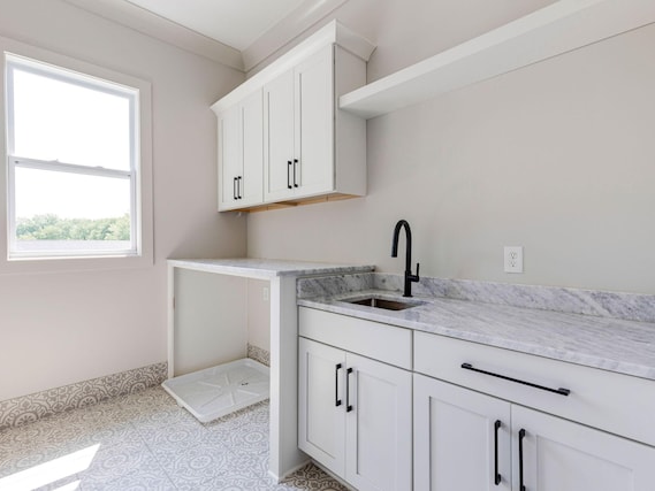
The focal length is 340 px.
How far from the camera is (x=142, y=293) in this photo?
8.40 feet

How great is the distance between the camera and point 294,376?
5.45 feet

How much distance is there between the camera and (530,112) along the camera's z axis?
4.88ft

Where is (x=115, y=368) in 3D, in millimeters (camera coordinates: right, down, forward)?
(-1522, 884, 2440)

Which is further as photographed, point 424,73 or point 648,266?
point 424,73

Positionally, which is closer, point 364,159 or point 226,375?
point 364,159

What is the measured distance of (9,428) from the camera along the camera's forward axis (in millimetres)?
2027

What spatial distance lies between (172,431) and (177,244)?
1360 millimetres

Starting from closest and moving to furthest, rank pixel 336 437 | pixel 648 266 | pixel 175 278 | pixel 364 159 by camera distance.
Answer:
1. pixel 648 266
2. pixel 336 437
3. pixel 364 159
4. pixel 175 278

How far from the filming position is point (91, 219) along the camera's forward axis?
237 centimetres

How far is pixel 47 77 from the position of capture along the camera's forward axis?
2.21 m

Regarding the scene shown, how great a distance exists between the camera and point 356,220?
2.19 meters

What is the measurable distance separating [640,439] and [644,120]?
1.08 metres

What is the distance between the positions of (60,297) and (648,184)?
3.11m

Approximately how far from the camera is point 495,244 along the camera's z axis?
159 cm

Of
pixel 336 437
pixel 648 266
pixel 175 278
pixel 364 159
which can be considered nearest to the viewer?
pixel 648 266

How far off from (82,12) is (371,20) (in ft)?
6.31

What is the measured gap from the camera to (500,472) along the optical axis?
1018 millimetres

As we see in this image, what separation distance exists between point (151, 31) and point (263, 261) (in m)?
1.91

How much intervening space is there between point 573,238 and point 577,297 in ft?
0.76

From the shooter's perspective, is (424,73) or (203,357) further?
(203,357)

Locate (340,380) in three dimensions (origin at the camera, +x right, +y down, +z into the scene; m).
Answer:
(0.05, 0.58, 1.47)

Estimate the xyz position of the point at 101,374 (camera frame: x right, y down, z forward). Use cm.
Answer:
(-158, 90, 238)
